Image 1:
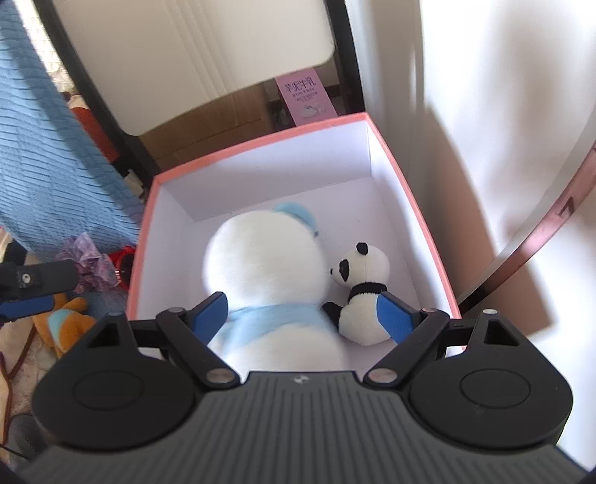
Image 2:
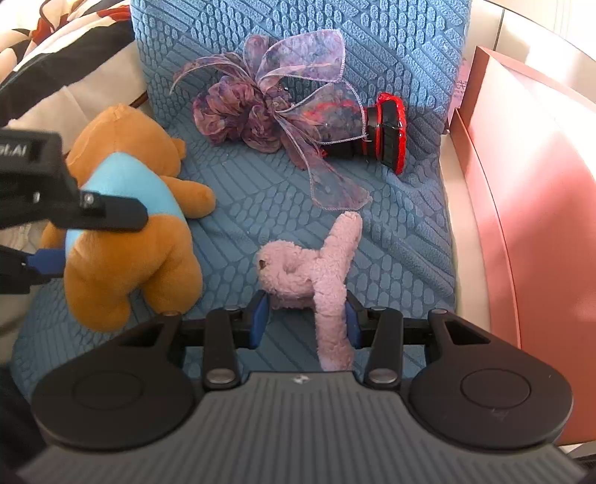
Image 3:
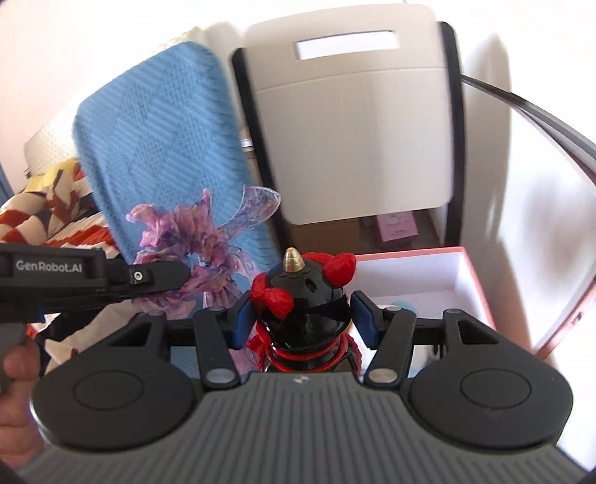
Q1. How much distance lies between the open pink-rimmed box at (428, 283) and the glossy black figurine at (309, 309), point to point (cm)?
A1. 40.8 centimeters

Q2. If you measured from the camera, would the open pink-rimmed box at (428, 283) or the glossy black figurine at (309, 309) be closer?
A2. The glossy black figurine

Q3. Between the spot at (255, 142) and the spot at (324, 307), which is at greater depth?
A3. The spot at (255, 142)

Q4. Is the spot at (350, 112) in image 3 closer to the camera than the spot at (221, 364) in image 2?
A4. No

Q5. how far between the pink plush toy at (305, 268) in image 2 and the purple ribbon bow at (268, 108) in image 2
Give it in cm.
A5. 17.2 centimeters

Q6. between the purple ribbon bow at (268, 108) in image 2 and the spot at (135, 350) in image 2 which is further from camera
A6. The purple ribbon bow at (268, 108) in image 2

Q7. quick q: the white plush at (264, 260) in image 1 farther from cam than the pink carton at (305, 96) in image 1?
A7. No

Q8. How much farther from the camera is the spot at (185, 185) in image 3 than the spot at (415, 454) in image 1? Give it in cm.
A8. 33.5 centimeters

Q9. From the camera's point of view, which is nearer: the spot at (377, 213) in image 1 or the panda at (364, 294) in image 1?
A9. The panda at (364, 294) in image 1

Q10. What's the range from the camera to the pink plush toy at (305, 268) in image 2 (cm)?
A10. 13.0 centimeters

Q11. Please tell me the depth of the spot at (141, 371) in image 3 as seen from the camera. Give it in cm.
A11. 5.6 centimeters

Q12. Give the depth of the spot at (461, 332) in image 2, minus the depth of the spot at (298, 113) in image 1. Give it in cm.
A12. -78.7 centimeters

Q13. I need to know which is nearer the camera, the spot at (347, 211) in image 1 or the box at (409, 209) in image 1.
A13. The box at (409, 209) in image 1

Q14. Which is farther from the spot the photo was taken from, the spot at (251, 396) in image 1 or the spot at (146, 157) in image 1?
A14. The spot at (146, 157) in image 1

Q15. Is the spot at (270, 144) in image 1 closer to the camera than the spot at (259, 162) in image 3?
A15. Yes

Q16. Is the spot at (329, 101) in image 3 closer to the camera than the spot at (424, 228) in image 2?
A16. No

